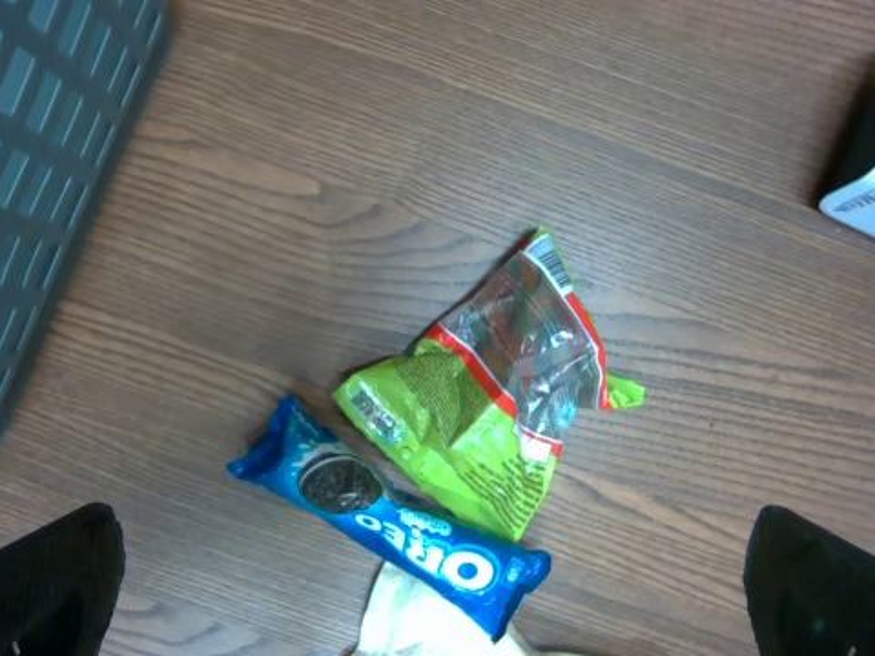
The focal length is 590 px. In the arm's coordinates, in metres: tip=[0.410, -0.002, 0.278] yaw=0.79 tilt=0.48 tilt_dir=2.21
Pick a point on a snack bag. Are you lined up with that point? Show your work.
Snack bag: at (489, 394)
Going straight down, the gripper lands at: (388, 395)
Offset right in the image ≈ 0.057 m
Offset up in the image ≈ 0.002 m
Image right, in the arm's axes = (cos(yaw), sin(yaw)) = (cos(0.79), sin(0.79)) = (0.704, 0.710)
Image up, in the arm's axes = (-sin(yaw), cos(yaw)) = (-0.710, 0.704)
Move = offset right × image right + offset up × image up = 0.057 × (0.704, 0.710) + 0.002 × (-0.710, 0.704) = (0.039, 0.042) m
New position = tip + move = (0.410, -0.002) + (0.039, 0.042) = (0.449, 0.040) m
Length of the move = √(0.039² + 0.042²) = 0.057 m
Lined up (within 0.02 m)? 0.057 ≥ 0.02, so no
